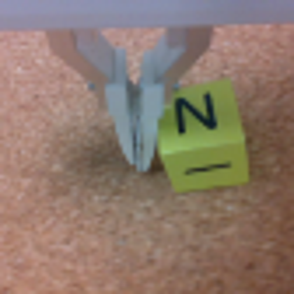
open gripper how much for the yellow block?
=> 3.6 centimetres
